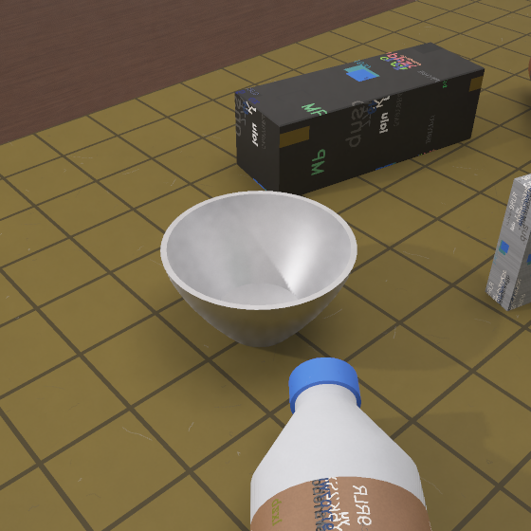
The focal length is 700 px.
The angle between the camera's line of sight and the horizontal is 39 deg.
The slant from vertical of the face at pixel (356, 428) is 59 deg.
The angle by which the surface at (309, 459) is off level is 19 deg.
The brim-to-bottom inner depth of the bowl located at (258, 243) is 4.5 cm.
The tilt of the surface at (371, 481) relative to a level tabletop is 15 deg.
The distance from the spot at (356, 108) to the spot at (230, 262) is 14.7 cm.
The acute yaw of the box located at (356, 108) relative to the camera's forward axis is 59 deg.
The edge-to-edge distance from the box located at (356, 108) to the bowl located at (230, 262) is 6.8 cm.
